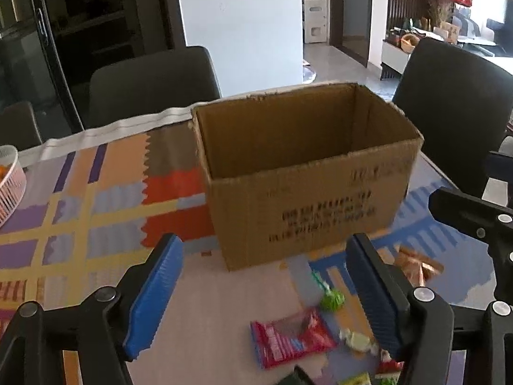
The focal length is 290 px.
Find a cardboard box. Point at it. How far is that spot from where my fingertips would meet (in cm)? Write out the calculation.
Where the fingertips would meet: pixel (263, 238), depth ≈ 13.1 cm
Cardboard box: pixel (305, 168), depth ≈ 25.1 cm
Forward = object depth − fingertip depth = 25.1 − 13.1 = 12.0 cm
Right of the fingertips ≈ 3.7 cm
Down from the fingertips ≈ -3.0 cm
Distance = √(forward² + right² + down²) = √(12.0² + 3.7² + (-3.0)²) = 12.9 cm
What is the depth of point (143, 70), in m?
0.73
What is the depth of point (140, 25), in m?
1.36
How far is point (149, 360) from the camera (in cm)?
24.3
